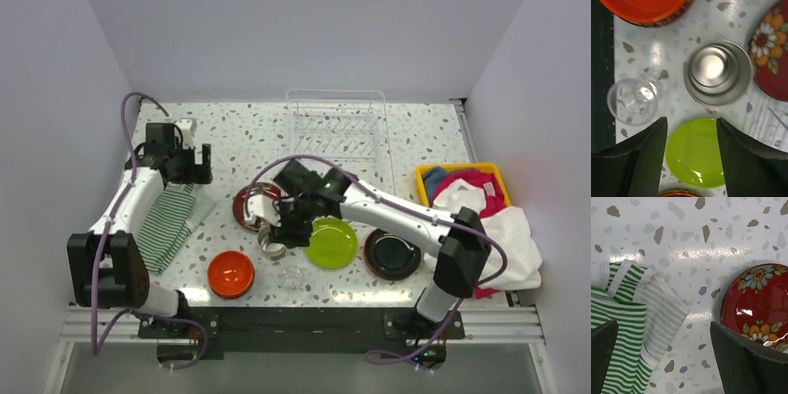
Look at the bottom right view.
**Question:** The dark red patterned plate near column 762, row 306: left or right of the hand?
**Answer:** right

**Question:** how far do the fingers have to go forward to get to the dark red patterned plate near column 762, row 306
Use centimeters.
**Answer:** 8.8

